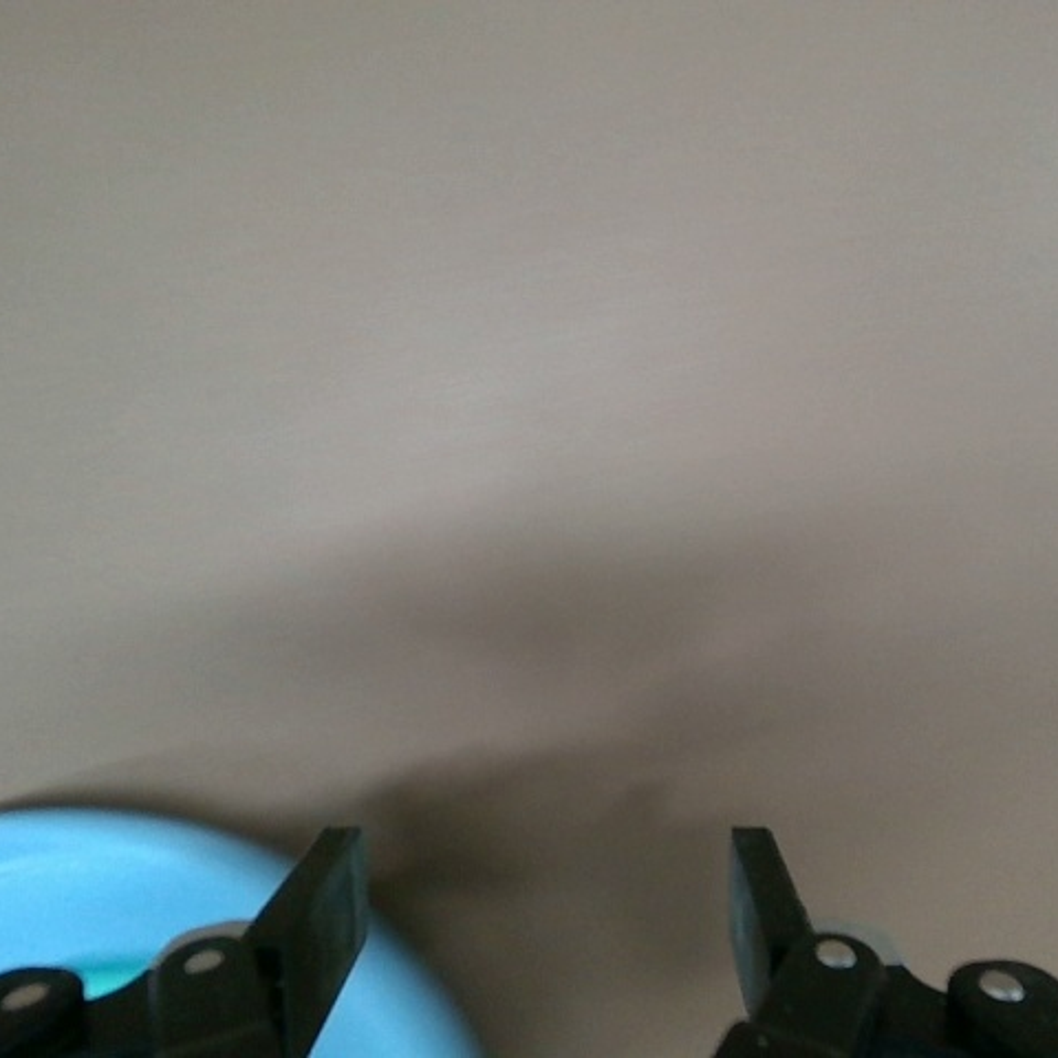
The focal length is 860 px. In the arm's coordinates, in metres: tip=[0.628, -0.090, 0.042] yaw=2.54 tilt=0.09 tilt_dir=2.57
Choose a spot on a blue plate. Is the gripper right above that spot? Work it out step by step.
Blue plate: at (80, 891)
Where the gripper would land: (540, 767)
Gap right in the picture ≈ -0.107 m
Gap up in the picture ≈ -0.020 m
Picture right, in the arm's axes = (cos(yaw), sin(yaw)) = (cos(2.54), sin(2.54)) = (-0.824, 0.566)
Picture up, in the arm's axes = (-sin(yaw), cos(yaw)) = (-0.566, -0.824)
Move = gap right * picture right + gap up * picture up = -0.107 * (-0.824, 0.566) + (-0.020) * (-0.566, -0.824) = (0.099, -0.044) m
Target = tip + move = (0.628, -0.090) + (0.099, -0.044) = (0.727, -0.134) m
Distance to move = sqrt(0.099^2 + (-0.044)^2) = 0.108 m
Lined up (within 0.02 m)? 0.108 >= 0.02, so no
